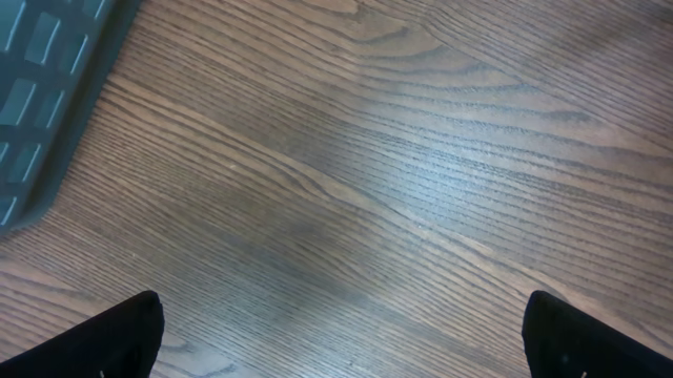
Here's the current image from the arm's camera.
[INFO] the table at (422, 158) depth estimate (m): 0.253
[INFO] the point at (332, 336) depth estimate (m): 0.259
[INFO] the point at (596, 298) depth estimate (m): 0.256
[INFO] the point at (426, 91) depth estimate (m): 0.251
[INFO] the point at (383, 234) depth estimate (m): 0.255
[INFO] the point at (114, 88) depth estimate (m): 0.253
